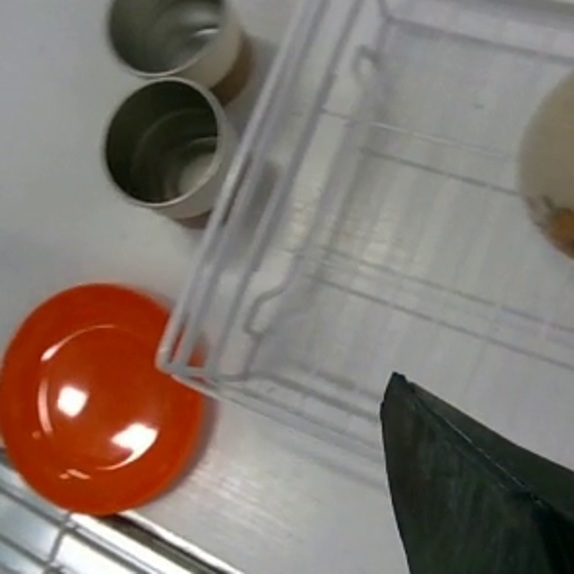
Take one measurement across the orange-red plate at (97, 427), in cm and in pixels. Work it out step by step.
True size ≈ 15.0 cm
Edge pixels: (52, 299), (138, 505)
Apparent size = √((138 - 52)² + (505 - 299)²) = 223 px
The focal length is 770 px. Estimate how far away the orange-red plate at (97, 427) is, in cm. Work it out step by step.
Distance from the camera = focal length · true size / apparent size = 770 · 15.0 / 223 = 51.8 cm
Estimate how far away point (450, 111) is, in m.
0.468
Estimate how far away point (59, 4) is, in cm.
57.7
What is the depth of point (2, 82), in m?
0.584
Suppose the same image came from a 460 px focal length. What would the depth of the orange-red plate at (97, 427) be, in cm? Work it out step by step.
Distance from the camera = focal length · true size / apparent size = 460 · 15.0 / 223 = 30.9 cm
